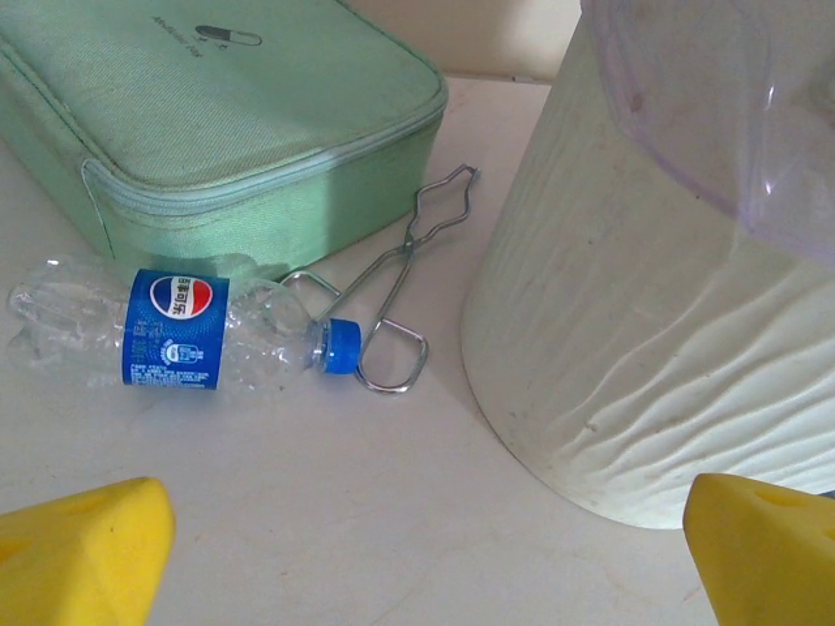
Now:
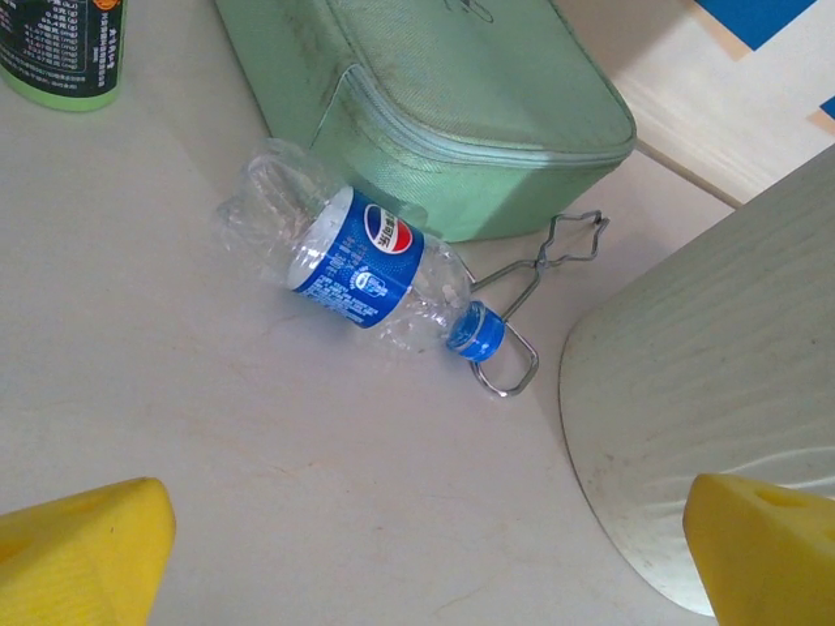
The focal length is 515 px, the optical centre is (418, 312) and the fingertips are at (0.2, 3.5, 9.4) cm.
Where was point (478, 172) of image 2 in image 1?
[263, 201]
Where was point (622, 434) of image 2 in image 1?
[513, 389]
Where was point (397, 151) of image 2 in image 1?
[159, 221]
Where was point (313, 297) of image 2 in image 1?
[145, 384]
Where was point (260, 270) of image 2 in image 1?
[91, 378]
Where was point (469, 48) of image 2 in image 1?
[223, 86]
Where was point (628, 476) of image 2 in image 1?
[532, 428]
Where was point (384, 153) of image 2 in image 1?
[150, 227]
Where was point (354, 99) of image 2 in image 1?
[101, 191]
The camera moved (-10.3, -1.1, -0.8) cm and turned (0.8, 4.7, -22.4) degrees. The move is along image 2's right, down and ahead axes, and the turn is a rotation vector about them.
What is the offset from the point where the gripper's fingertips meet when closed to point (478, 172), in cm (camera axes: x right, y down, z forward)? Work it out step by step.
Same point in image 1: (263, 201)
Lens distortion: small
Corrected for the turn = (263, 201) rotated by (-0.8, -4.7, 22.4) degrees = (272, 146)
Disparity in x = 272 − 478 = -206 px
Pixels from centre = 272 − 418 = -146 px
Depth = (focal length × move right − pixels from centre × move ahead) ÷ disparity = (515 × (-10.3) − (-146) × (-0.8)) ÷ (-206) = (-5304.5 − 116.8) ÷ (-206) = -5421.3 ÷ (-206) = 26.3 cm
Right of the camera = (x − centre x) × depth ÷ focal length = (478 − 418) × 26.3 ÷ 515 = 3.1 cm
Down from the camera = (y − centre y) × depth ÷ focal length = (172 − 312) × 26.3 ÷ 515 = -7.1 cm
From the fingertips = (right, down, depth) − fingertips = (3.1, -7.1, 26.3) − (0.2, 3.5, 9.4) = (2.9, -10.6, 16.9) cm
Between the fingers? no
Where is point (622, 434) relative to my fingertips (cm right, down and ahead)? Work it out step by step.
Same point in image 1: (513, 389)
Lens distortion: small
Corrected for the turn = (513, 389) rotated by (-0.8, -4.7, 22.4) degrees = (434, 418)
Disparity in x = 434 − 622 = -188 px
Pixels from centre = 434 − 418 = 16 px
Depth = (focal length × move right − pixels from centre × move ahead) ÷ disparity = (515 × (-10.3) − 16 × (-0.8)) ÷ (-188) = (-5304.5 − (-12.8)) ÷ (-188) = -5291.7 ÷ (-188) = 28.1 cm
Right of the camera ≈ 11.3 cm
Down from the camera ≈ 6.8 cm
From the fingertips = (right, down, depth) − fingertips = (11.3, 6.8, 28.1) − (0.2, 3.5, 9.4) = (11.1, 3.3, 18.7) cm
Between the fingers? no
